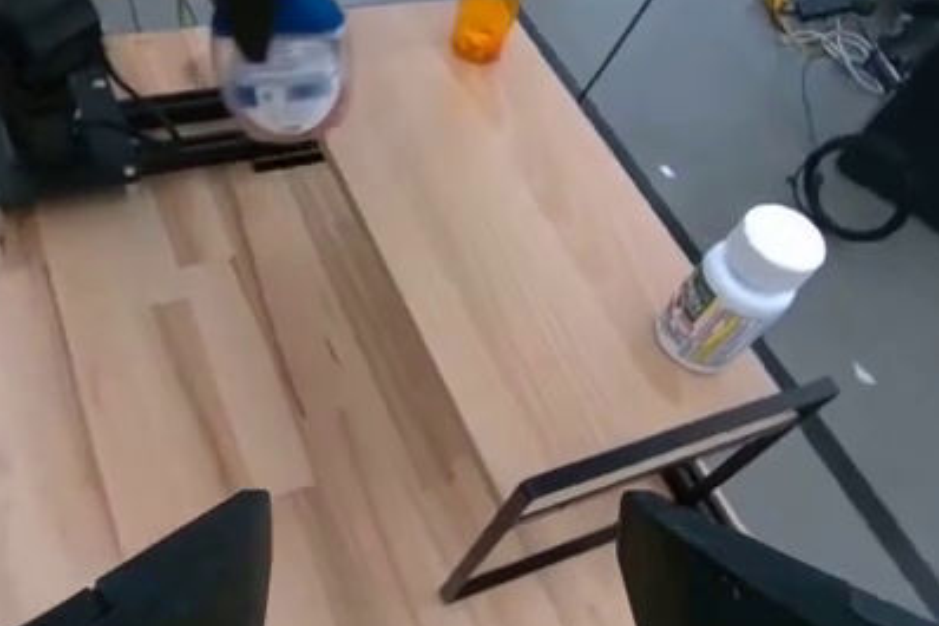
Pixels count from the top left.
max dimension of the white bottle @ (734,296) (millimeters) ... 100
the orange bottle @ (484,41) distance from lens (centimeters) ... 55.6
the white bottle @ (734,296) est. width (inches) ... 1.9
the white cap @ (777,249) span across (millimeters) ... 42
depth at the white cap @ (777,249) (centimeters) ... 37.8
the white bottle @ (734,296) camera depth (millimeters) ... 398
